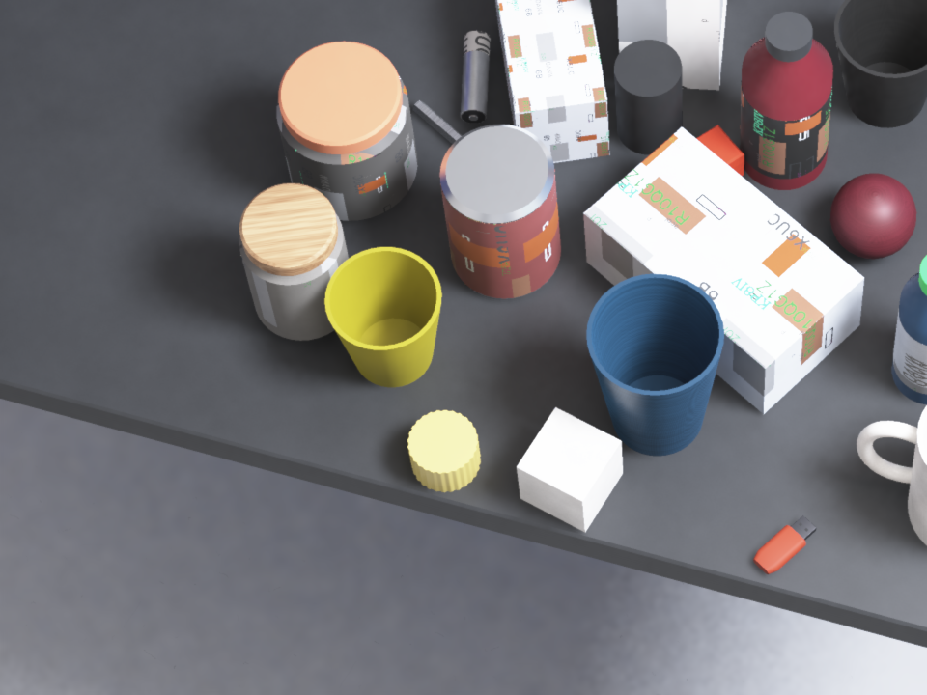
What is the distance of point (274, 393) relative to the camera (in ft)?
6.745

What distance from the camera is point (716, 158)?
203.8 cm

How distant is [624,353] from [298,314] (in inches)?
8.46

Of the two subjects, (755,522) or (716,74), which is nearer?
(755,522)

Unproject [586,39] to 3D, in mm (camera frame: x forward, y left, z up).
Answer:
(2082, -83, 207)

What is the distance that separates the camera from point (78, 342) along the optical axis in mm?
2084

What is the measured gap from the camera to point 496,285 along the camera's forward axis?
2056 mm

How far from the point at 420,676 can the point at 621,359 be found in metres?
0.865

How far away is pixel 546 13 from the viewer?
2.093m

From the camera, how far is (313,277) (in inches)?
78.67

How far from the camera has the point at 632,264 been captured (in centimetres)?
202.2

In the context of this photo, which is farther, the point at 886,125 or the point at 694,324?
the point at 886,125

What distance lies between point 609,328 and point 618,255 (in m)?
0.078

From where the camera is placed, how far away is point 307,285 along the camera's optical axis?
6.567ft

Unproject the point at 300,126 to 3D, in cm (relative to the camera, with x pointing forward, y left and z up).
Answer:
(203.2, 10.6, 14.4)

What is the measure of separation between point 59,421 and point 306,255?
1019 millimetres
